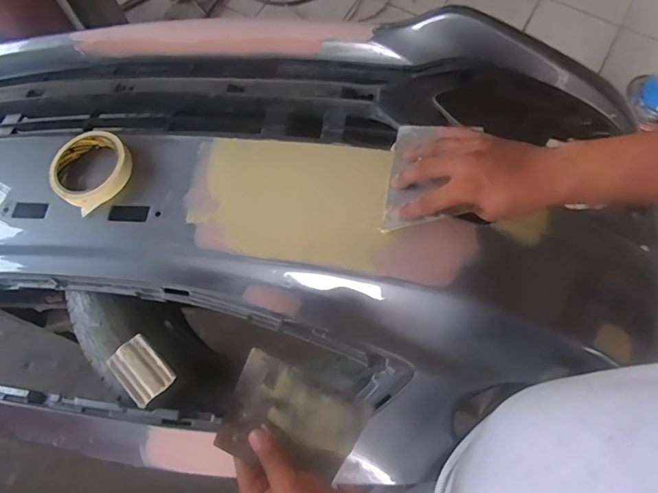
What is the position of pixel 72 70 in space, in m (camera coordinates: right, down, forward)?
(-0.402, -0.276, 0.741)

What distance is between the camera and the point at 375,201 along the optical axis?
0.54 meters

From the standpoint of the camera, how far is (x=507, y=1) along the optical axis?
202.6 cm

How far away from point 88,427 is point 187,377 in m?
0.12

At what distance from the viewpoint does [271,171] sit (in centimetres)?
55.9

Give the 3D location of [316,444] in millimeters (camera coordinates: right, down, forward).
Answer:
(-10, 170, 405)

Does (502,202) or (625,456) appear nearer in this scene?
(625,456)

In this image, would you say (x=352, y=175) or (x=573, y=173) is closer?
(x=573, y=173)

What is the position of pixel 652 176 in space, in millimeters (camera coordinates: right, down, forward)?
(259, -56, 379)

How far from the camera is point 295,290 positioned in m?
0.51

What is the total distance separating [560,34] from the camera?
1957 mm

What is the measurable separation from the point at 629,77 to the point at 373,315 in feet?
6.49

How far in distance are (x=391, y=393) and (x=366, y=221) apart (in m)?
0.19

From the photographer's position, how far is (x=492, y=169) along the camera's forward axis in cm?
44.4

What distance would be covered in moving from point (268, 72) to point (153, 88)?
16.0 centimetres

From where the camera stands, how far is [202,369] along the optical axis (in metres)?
0.56

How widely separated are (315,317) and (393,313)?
0.08 metres

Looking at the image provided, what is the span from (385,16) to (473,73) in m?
1.49

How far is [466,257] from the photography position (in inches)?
20.24

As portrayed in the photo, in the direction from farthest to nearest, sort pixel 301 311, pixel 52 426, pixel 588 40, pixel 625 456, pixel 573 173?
pixel 588 40, pixel 52 426, pixel 301 311, pixel 573 173, pixel 625 456

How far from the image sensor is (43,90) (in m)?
0.71

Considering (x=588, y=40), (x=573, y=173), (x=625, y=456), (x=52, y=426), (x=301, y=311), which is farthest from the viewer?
(x=588, y=40)

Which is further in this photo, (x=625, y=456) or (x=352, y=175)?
(x=352, y=175)
